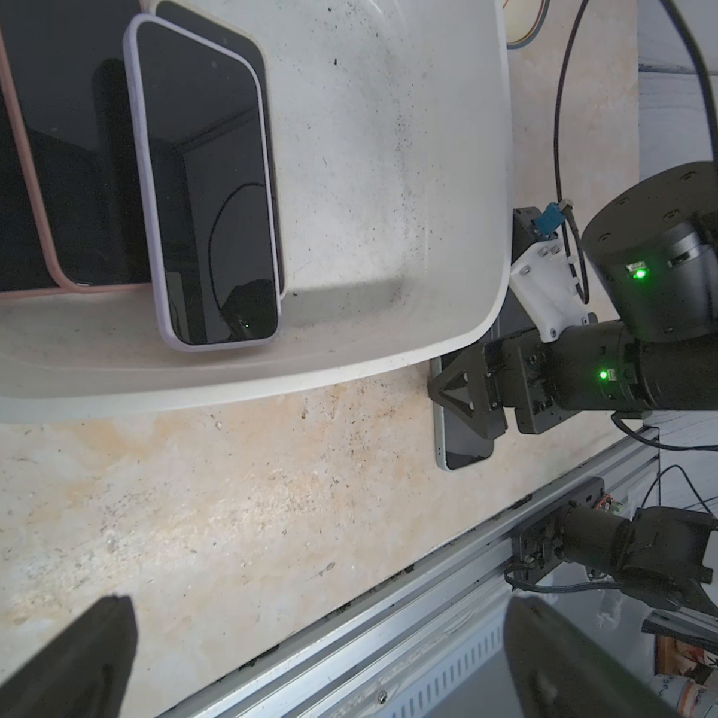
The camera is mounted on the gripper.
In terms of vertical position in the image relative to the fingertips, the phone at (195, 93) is further up.
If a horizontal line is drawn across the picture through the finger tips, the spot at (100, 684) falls below it.
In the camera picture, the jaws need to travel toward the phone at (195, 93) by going up.
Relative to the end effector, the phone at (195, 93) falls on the left.
